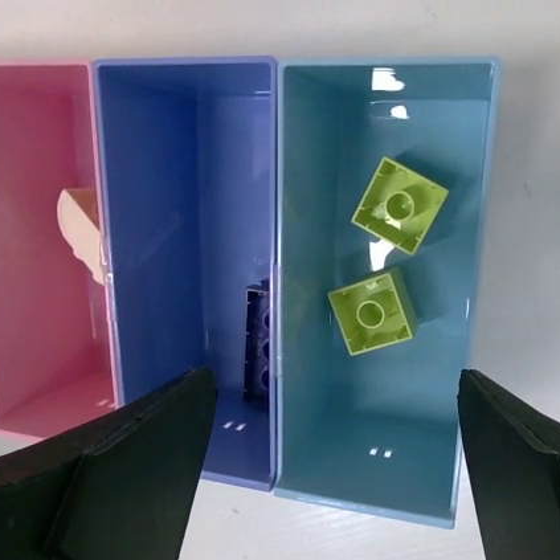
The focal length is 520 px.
### Where should a robot be, left or right of the blue bin at pixel (367, 436), to pull it away from the side edge of the picture it's nearest?
Left

### Splitting the image down the middle, would the right piece hold less or more of the narrow pink bin at pixel (20, 139) than the left piece?
Less

